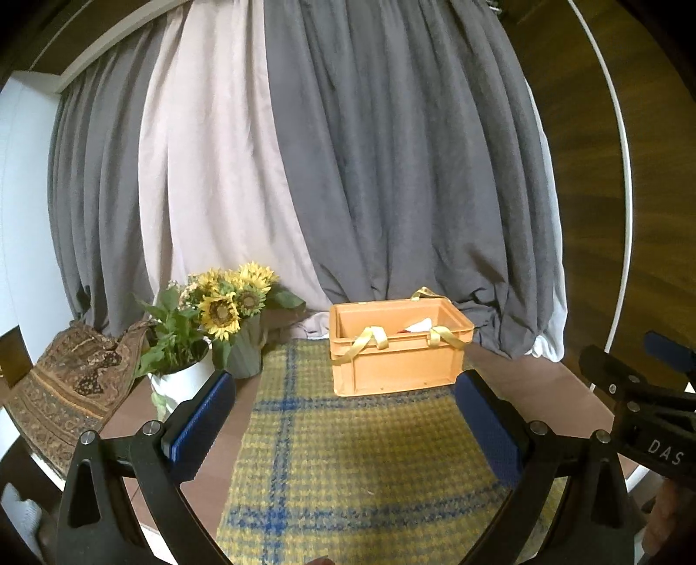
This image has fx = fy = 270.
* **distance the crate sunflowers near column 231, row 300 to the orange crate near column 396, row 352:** 33.3 cm
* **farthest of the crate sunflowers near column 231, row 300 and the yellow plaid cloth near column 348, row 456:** the crate sunflowers
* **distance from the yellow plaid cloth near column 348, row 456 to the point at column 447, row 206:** 60.5 cm
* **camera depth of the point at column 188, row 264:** 63.4 cm
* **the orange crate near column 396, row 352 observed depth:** 50.1 cm
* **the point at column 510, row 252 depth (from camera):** 56.5 cm
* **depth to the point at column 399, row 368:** 51.8 cm
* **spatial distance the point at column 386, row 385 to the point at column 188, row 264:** 59.0 cm
